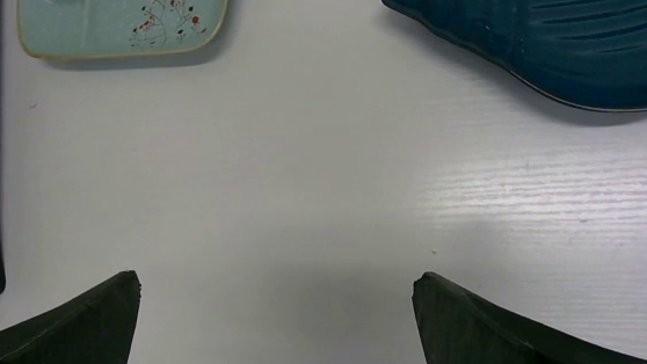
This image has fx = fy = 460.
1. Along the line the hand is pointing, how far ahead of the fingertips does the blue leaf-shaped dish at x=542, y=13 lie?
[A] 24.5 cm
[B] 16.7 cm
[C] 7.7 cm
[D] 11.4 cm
B
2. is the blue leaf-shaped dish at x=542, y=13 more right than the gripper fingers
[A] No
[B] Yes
B
